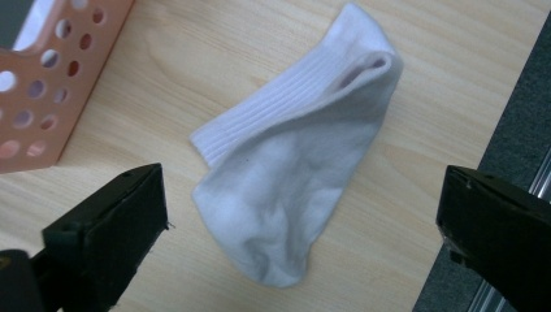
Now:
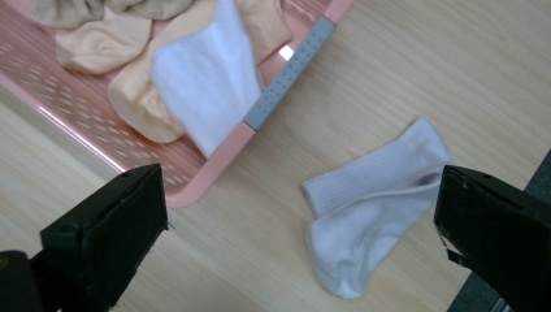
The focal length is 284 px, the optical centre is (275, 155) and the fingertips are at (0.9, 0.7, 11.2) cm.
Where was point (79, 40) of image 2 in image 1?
out of view
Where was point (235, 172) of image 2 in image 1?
[94, 140]
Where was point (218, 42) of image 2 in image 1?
out of view
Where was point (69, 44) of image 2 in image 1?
out of view
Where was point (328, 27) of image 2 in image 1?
out of view
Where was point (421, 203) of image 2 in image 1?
[359, 128]
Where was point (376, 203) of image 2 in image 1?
[283, 140]
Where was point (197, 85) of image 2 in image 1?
out of view
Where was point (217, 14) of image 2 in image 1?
out of view
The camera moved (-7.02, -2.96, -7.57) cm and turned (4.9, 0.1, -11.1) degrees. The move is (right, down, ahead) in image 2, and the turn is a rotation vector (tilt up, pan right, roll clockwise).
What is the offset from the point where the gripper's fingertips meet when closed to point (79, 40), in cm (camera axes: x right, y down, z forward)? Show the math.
Same point in image 1: out of view, so can't triangulate
Depth: about 24.0 cm
Right of the camera: about -16.7 cm
Down from the camera: about -9.8 cm
From the fingertips = (right, down, depth) - fingertips = (-16.7, -9.8, 24.0) - (0.9, 0.7, 11.2) = (-17.6, -10.5, 12.8) cm
Is that point where the fingertips would close? no
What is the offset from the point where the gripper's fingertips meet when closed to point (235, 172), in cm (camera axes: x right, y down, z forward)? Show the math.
Same point in image 1: (94, 140)
Lens distortion: small
With the camera's turn undone = (94, 140) rotated by (-4.9, -0.1, 11.1) degrees = (98, 130)
Disparity in x = 98 - 235 = -137 px
Pixels from centre = 98 - 275 = -177 px
Depth = (focal length * move right - pixels from centre * move ahead) / disparity = (284 * (-7.02) - (-177) * (-7.57)) / (-137) = (-1993.68 - 1339.89) / (-137) = -3333.57 / (-137) = 24.3 cm
Right of the camera = (x - centre x) * depth / focal length = (235 - 275) * 24.3 / 284 = -3.4 cm
Down from the camera = (y - centre y) * depth / focal length = (172 - 155) * 24.3 / 284 = 1.5 cm
From the fingertips = (right, down, depth) - fingertips = (-3.4, 1.5, 24.3) - (0.9, 0.7, 11.2) = (-4.3, 0.8, 13.1) cm
Is that point where the fingertips would close? no
